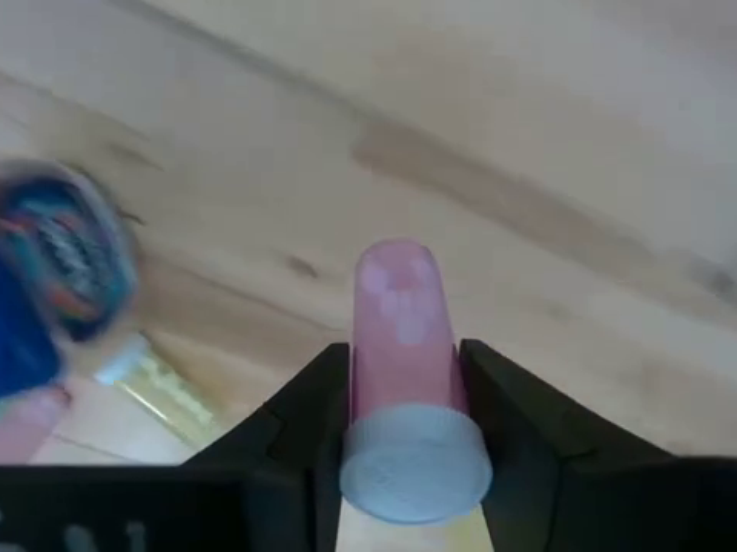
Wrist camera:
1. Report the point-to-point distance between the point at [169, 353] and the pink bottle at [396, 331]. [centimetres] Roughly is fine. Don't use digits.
eighteen centimetres
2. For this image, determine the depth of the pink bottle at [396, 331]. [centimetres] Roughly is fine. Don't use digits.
ten centimetres
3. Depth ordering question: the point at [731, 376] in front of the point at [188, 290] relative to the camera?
no
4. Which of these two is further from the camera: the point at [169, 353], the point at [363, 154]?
the point at [169, 353]
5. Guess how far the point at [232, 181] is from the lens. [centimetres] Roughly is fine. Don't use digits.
twenty-one centimetres
